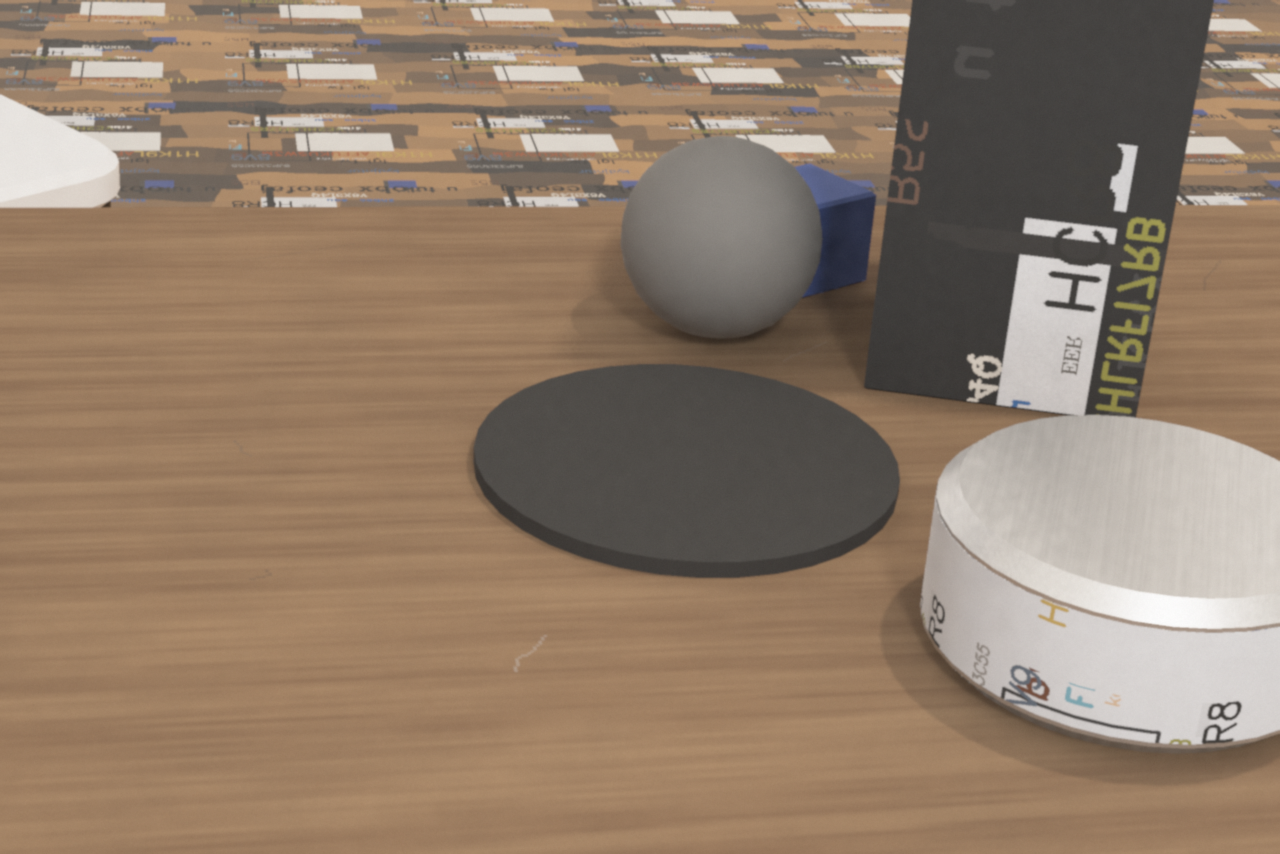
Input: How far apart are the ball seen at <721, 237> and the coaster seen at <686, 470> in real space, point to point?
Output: ~7.4 centimeters
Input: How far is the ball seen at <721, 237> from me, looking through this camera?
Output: ~55.6 centimeters
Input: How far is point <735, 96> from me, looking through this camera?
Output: ~305.8 centimeters
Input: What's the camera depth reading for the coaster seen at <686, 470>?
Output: ~51.2 centimeters
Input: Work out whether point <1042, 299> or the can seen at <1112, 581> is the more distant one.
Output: point <1042, 299>
